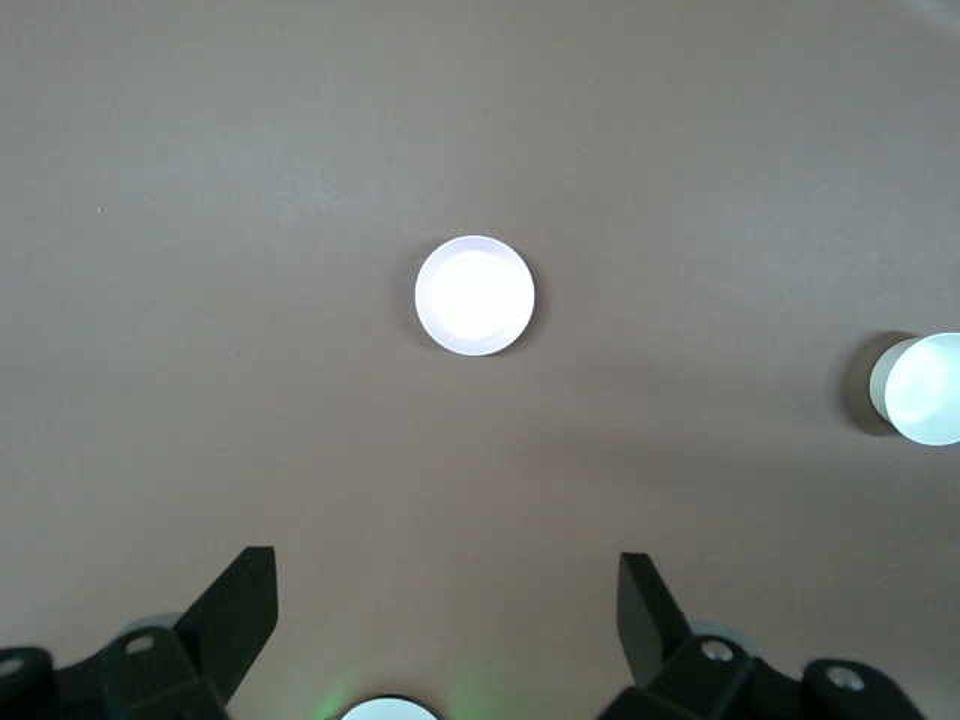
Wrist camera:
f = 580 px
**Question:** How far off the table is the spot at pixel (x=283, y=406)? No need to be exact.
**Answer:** 0 centimeters

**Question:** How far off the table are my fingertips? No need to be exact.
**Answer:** 48 centimeters

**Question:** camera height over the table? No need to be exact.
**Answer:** 63 centimeters

